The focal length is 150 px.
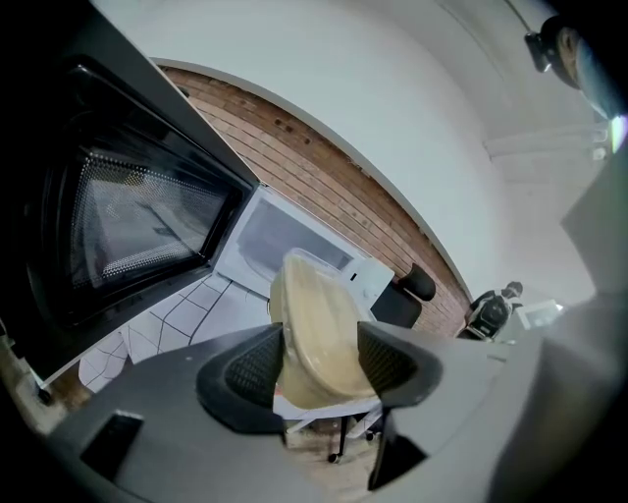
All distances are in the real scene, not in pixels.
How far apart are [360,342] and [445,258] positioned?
1.407 meters

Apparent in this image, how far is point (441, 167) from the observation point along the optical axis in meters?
0.693

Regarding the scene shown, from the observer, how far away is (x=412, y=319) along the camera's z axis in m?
1.018

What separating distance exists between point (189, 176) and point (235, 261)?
0.823ft

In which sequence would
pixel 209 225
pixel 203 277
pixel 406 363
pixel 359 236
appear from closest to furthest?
pixel 406 363, pixel 209 225, pixel 203 277, pixel 359 236

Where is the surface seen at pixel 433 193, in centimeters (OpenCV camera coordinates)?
(71.9, -35.6, 73.4)

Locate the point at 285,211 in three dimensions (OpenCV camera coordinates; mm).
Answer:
(-70, -89, 326)

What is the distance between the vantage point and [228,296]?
29.7 cm

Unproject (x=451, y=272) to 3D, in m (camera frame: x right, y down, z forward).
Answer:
(1.376, 0.219, 1.181)

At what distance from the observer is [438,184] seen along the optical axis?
72.2 centimetres

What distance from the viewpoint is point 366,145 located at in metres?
0.609

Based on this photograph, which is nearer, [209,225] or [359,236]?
[209,225]

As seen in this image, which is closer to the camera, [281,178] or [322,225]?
[322,225]

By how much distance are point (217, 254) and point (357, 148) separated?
72.2 cm

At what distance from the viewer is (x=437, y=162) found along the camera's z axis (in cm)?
68.0

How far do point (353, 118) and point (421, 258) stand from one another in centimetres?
107.3

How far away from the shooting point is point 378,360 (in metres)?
0.066

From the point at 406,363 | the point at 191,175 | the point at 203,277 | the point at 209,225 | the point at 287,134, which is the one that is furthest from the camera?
the point at 287,134

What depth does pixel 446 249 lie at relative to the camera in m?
0.892

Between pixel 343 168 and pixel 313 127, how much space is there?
272mm

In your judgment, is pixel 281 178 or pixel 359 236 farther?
pixel 359 236

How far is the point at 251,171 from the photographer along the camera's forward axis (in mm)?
224

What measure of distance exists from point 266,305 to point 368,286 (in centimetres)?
27.2
